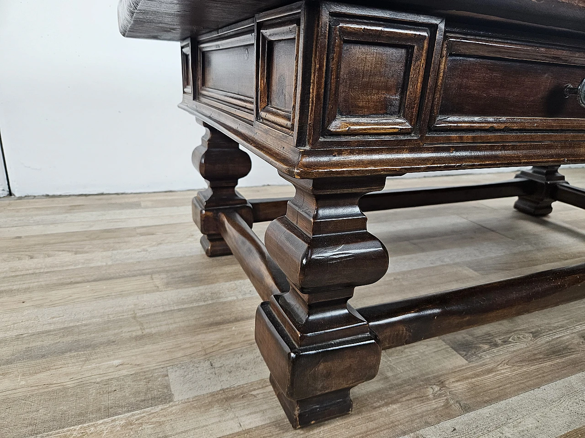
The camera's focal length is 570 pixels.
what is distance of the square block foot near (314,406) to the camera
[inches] 28.1 inches.
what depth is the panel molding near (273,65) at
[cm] 64.7 centimeters.
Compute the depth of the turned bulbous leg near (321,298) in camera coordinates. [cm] 67.1 centimeters.
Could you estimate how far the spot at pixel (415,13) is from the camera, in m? 0.566 meters.
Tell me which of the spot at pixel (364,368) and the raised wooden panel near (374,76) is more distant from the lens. The spot at pixel (364,368).
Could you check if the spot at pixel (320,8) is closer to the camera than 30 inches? Yep.
